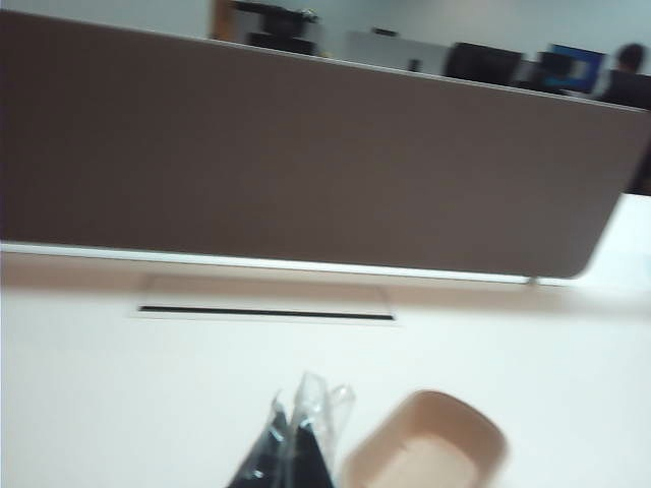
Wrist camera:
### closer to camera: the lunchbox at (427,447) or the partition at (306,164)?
The lunchbox

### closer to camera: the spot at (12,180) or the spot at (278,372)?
The spot at (278,372)

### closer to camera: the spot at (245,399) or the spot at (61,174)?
The spot at (245,399)

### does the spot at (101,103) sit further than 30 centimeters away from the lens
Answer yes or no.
Yes

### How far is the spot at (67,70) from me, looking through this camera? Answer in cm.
Approx. 60.7 centimeters

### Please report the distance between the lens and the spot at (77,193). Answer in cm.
Approx. 69.1 centimeters

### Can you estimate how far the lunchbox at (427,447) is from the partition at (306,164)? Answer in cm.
Approx. 42.8 centimeters

